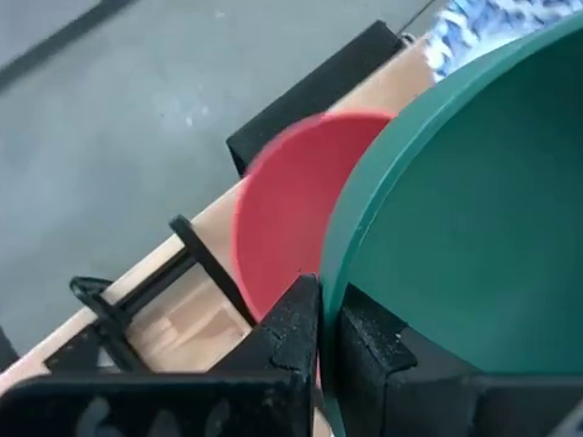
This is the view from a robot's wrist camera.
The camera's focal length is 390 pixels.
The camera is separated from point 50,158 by four feet.
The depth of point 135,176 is four feet.
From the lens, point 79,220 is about four feet away.
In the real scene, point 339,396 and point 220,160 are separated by four feet, point to point.
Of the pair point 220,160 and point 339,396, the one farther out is point 220,160.
